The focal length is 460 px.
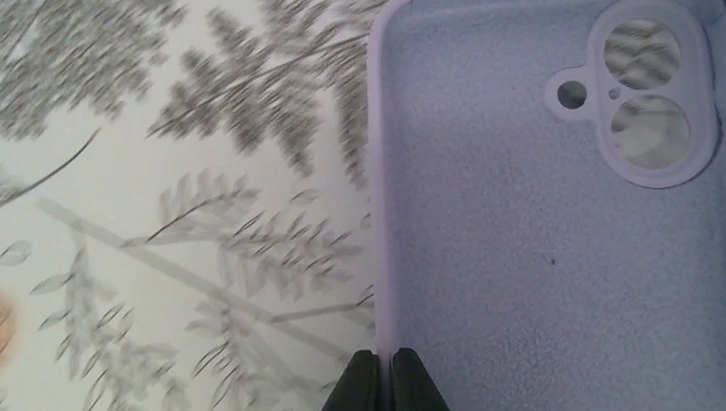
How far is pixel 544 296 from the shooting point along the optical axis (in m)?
0.10

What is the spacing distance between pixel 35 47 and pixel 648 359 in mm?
162

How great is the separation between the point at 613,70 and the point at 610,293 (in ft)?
0.17

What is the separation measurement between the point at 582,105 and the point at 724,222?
40 millimetres

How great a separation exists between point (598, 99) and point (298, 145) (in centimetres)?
7.0

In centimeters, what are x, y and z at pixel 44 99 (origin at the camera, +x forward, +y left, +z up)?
(11.5, 7.8, 2.6)

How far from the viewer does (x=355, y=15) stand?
0.11 m

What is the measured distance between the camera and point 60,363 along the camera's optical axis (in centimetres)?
10.7

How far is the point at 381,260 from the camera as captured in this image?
0.10m

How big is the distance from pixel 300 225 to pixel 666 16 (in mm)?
97

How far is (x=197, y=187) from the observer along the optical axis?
0.11 m

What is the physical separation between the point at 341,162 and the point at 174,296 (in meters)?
0.05

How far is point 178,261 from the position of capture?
0.11 metres

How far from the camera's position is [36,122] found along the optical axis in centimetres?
11.5

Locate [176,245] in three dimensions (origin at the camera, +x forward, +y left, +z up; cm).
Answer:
(10.8, 4.3, -0.9)

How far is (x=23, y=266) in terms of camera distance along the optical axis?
0.362 ft

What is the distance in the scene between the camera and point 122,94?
11.4 centimetres

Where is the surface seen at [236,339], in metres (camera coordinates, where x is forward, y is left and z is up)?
(0.103, 0.028, -0.030)
